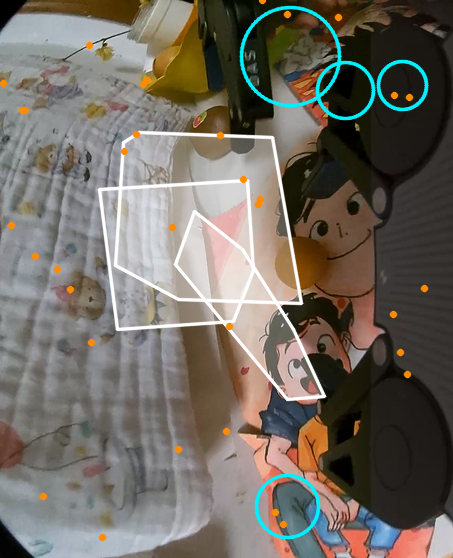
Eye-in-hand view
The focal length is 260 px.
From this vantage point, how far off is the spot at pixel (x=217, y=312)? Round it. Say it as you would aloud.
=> Twenty-three centimetres.
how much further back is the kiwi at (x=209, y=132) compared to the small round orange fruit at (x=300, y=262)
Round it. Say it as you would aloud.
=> Eight centimetres.
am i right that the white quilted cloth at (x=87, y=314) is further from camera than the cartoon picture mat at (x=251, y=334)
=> No.
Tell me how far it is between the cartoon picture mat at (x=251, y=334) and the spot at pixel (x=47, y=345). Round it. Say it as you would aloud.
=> Fifteen centimetres.
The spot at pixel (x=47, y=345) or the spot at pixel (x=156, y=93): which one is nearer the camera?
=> The spot at pixel (x=47, y=345).
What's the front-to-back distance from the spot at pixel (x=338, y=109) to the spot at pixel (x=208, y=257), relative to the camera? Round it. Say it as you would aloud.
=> Seventeen centimetres.
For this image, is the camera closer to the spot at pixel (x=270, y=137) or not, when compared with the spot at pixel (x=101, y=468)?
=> No.
